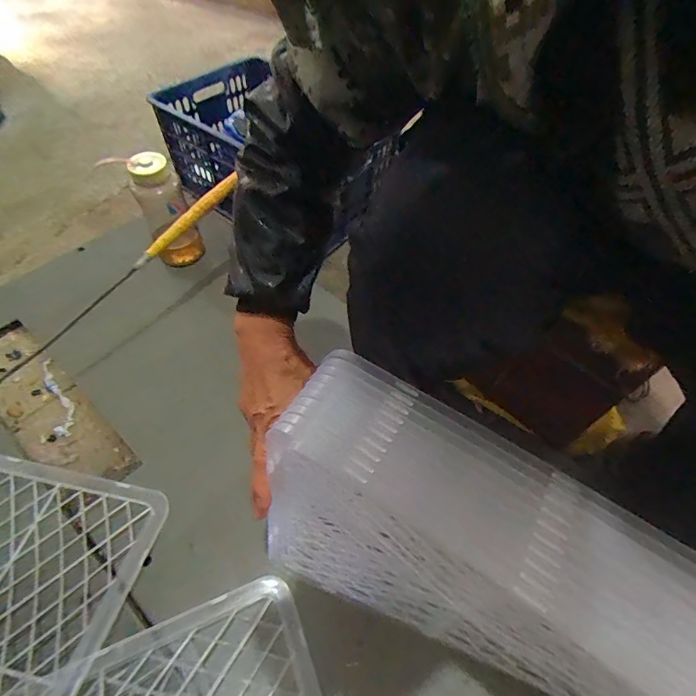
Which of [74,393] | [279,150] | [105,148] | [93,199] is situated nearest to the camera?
[279,150]

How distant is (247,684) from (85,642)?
18.1cm

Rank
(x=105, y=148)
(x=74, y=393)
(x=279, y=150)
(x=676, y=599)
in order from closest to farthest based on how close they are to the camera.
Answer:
1. (x=676, y=599)
2. (x=279, y=150)
3. (x=74, y=393)
4. (x=105, y=148)

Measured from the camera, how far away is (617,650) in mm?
238

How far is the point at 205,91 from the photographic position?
873 millimetres

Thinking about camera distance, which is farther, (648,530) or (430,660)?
(430,660)

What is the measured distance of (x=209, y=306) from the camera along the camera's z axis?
30.64 inches

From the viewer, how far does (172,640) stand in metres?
0.446

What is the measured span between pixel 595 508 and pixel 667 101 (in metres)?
0.246

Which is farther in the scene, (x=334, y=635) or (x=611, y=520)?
(x=334, y=635)

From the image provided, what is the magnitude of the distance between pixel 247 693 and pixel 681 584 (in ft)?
1.379

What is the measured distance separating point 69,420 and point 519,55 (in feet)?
2.404

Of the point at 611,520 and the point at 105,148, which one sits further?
the point at 105,148

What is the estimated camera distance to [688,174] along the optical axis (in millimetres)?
145

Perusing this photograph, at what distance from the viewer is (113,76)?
120.8 centimetres

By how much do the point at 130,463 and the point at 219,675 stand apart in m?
0.306

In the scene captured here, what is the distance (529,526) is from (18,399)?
0.757 metres

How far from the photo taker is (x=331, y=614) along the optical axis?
486 mm

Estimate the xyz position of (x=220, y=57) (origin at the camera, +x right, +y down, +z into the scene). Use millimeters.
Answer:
(-407, -929, 1299)

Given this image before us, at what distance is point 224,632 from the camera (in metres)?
0.458

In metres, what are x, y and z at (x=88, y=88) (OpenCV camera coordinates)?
(-0.772, -0.770, 1.207)

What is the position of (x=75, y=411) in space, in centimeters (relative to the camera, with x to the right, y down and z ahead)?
(-43.4, 10.1, 64.8)

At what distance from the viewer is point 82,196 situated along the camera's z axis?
0.906 m
